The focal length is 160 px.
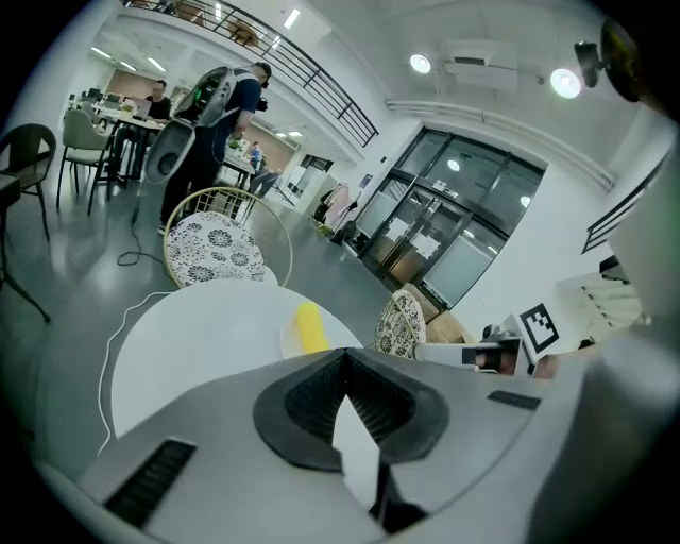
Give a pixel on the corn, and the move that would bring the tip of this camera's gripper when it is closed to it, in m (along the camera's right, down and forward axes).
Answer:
(309, 326), offset (-0.074, 0.062, 0.205)

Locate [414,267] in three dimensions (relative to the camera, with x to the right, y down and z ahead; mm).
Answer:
(1648, -69, 3449)

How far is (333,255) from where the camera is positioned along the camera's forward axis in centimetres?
339.3

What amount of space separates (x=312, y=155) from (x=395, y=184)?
141.52 inches

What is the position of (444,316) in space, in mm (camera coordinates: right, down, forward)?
(1614, 723, 2228)

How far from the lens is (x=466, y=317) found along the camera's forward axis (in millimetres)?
2368

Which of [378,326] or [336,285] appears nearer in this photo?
[378,326]

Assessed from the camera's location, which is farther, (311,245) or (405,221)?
(405,221)

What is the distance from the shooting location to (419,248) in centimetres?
345.3

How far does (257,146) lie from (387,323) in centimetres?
598.9

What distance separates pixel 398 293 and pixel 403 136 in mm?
5106

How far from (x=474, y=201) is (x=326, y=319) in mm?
4160

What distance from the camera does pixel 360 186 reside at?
4.188 meters

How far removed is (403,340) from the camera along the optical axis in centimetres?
61.3

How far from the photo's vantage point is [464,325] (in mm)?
2343

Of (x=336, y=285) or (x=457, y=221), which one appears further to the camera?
(x=457, y=221)

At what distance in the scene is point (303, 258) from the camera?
2.527 meters

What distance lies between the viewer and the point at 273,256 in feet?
6.619
